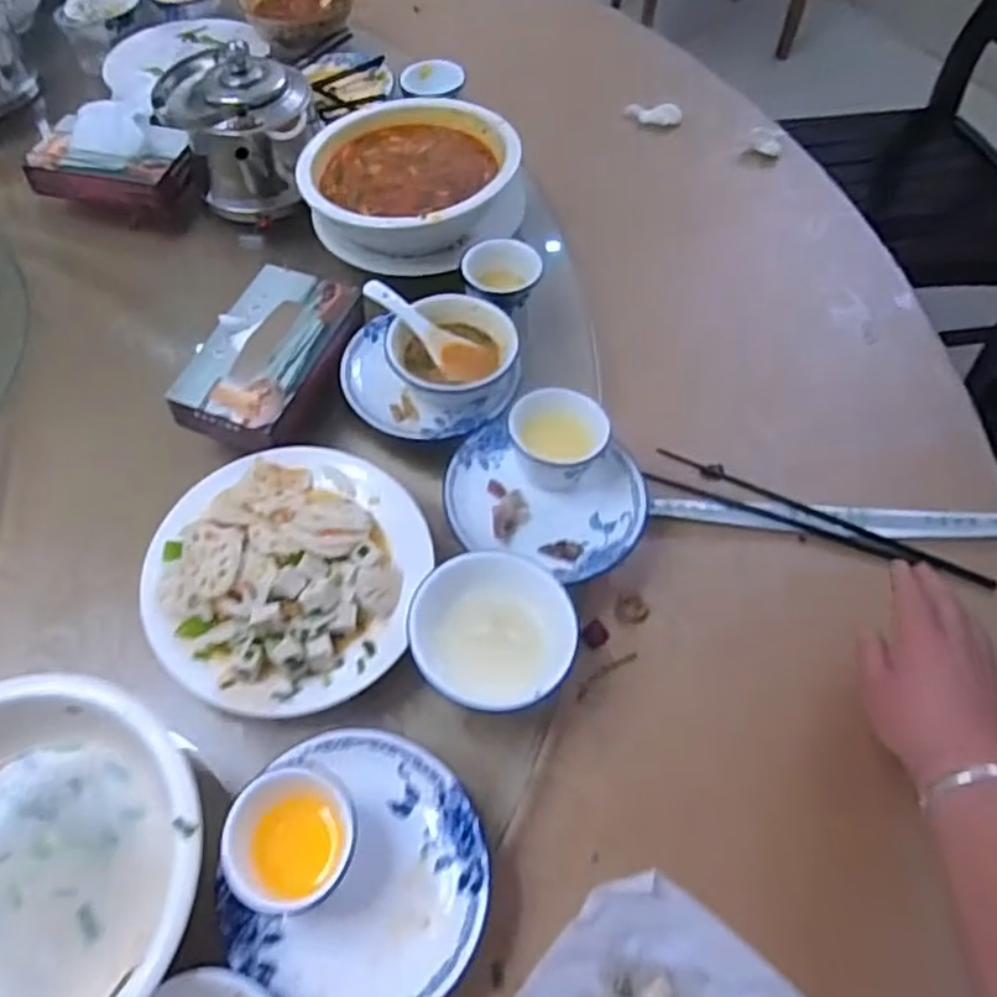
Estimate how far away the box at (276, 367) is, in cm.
70.5
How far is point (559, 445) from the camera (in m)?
0.587
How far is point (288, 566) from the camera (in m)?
0.568
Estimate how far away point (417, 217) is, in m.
0.766
